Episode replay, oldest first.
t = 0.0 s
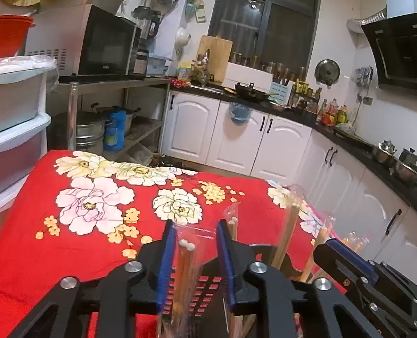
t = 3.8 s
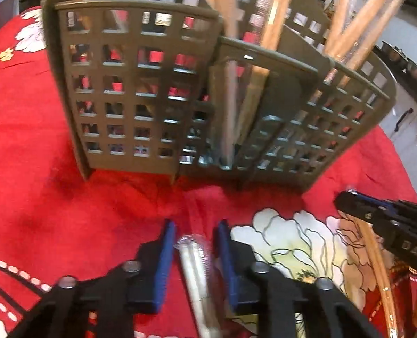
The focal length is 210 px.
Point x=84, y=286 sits 6.2 cm from the camera.
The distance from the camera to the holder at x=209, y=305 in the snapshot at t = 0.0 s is 21.4 cm.
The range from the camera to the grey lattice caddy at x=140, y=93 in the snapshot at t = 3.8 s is 8.5 cm.
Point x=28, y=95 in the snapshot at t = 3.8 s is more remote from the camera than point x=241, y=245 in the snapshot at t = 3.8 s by 4.8 cm.
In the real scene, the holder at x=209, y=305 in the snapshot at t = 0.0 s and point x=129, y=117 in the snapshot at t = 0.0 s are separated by 113.1 cm, point to point.
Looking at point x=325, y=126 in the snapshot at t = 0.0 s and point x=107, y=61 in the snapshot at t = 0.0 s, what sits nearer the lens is point x=107, y=61 in the snapshot at t = 0.0 s.
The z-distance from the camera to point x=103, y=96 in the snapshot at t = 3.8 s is 8.2 cm.
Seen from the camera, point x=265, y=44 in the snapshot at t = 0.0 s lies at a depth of 198.6 cm.
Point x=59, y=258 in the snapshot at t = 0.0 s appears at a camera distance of 25.2 cm.
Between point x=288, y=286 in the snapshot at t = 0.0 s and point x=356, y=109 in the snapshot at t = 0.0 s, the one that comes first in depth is point x=288, y=286 in the snapshot at t = 0.0 s.
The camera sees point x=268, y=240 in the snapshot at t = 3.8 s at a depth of 12.9 cm.
